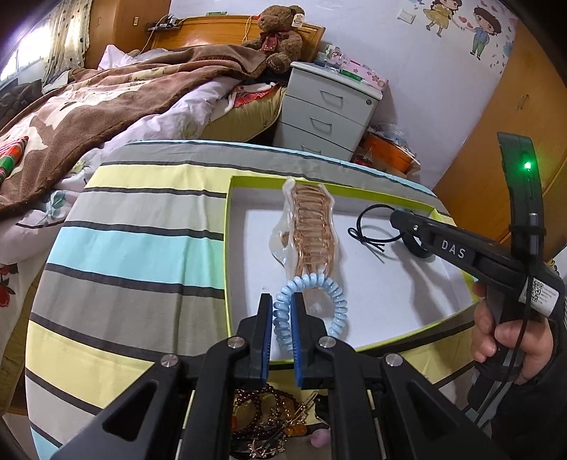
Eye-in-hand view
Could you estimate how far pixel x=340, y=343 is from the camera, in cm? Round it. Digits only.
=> 8
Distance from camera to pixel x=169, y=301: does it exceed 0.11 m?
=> yes
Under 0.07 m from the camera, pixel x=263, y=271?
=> no
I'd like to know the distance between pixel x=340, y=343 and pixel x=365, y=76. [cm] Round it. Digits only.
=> 123
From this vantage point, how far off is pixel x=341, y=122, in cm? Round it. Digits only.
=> 80
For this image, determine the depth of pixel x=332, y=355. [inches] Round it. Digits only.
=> 3
